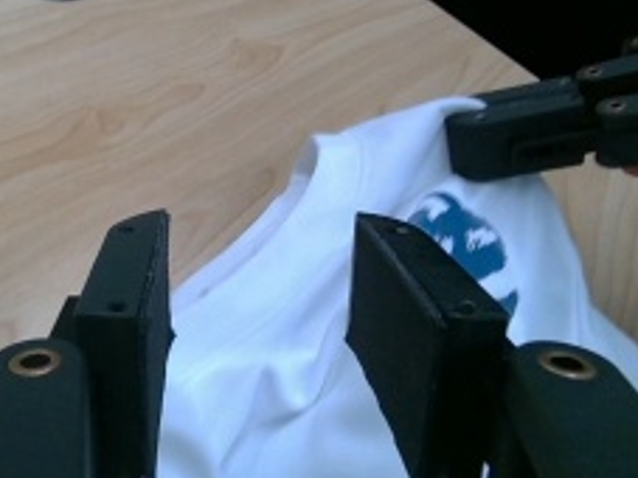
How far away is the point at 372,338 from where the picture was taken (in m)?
0.099

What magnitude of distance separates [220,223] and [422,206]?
0.264 ft

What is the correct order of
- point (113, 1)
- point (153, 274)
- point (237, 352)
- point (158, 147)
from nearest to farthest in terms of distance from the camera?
point (153, 274), point (237, 352), point (158, 147), point (113, 1)

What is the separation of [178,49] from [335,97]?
8.7 cm

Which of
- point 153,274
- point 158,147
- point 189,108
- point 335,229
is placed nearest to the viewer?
point 153,274

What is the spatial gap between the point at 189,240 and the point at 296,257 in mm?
64

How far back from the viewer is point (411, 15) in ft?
1.408

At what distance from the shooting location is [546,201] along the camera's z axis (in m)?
0.230

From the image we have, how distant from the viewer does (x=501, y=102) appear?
213mm

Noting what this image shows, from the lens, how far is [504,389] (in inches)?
2.99

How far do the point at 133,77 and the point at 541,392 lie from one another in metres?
0.249

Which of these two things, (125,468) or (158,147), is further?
(158,147)

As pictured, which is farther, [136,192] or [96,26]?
[96,26]

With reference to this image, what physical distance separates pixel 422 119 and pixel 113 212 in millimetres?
115

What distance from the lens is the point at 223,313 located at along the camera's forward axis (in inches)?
6.69

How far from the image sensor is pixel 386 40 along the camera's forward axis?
392 millimetres

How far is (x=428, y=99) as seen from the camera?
14.50 inches

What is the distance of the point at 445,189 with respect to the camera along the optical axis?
0.212 meters

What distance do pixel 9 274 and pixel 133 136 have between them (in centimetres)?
8.7

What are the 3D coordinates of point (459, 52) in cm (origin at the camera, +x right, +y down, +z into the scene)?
(9.0, -12.4, 42.2)

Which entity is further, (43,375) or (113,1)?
(113,1)

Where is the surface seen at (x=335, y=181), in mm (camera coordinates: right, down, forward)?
(4, -18, 192)

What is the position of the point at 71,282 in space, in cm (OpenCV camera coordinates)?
(-8.3, 1.5, 19.6)
